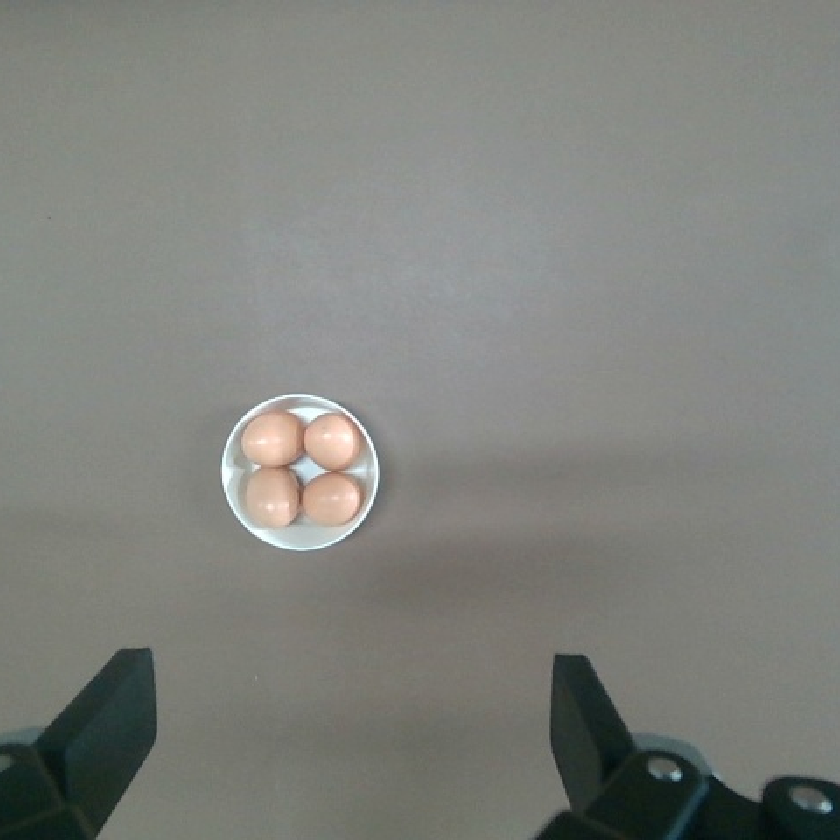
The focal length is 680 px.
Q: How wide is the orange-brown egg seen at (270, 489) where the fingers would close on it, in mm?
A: 41 mm
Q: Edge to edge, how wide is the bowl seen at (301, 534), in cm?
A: 12.0 cm
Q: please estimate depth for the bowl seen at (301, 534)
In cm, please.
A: 52.8 cm
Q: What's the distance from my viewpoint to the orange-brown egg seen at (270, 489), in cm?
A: 51.5 cm
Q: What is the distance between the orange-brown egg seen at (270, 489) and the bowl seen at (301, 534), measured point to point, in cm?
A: 4.5 cm
